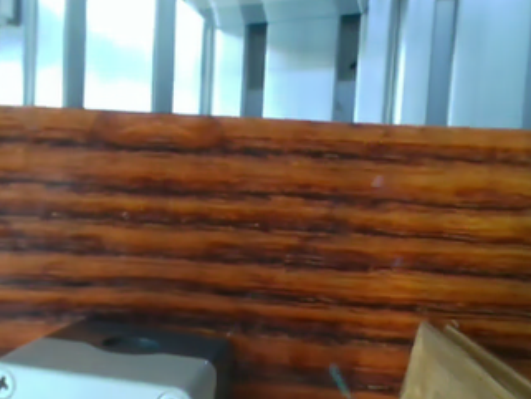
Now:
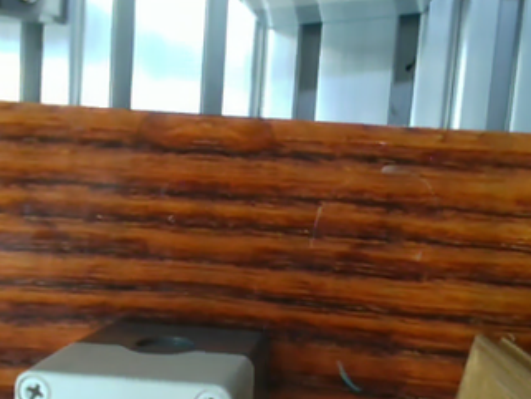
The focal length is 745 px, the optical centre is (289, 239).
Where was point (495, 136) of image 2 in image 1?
[434, 130]
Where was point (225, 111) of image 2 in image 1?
[176, 110]
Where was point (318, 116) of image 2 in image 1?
[266, 113]
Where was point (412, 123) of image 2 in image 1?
[356, 119]
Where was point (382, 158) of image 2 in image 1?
[328, 152]
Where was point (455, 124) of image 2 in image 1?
[396, 120]
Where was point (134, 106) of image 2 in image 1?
[87, 106]
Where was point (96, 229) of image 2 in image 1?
[52, 226]
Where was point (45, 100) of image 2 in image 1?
[0, 101]
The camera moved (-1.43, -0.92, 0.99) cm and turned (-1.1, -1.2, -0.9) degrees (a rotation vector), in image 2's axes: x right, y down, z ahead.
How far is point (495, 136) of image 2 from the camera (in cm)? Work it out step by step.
Match in image 1: (434, 130)
Lens distortion: small
Without the rotation = (434, 130) rotated by (1.1, 1.2, 0.9) degrees = (453, 117)
Shift in x = 453 − 495 = -42 px
Pixels from centre = 453 − 289 = 164 px
Depth = (focal length × move right − pixels from centre × move ahead) / shift = (745 × (-1.43) − 164 × 0.99) / (-42) = (-1065.35 − 162.36) / (-42) = -1227.71 / (-42) = 29.2 cm
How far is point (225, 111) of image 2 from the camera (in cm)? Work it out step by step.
Match in image 1: (176, 110)
Lens distortion: small
Without the rotation = (176, 110) rotated by (1.1, 1.2, 0.9) degrees = (194, 94)
Shift in x = 194 − 225 = -31 px
Pixels from centre = 194 − 289 = -95 px
Depth = (focal length × move right − pixels from centre × move ahead) / shift = (745 × (-1.43) − (-95) × 0.99) / (-31) = (-1065.35 − (-94.05)) / (-31) = -971.3 / (-31) = 31.3 cm
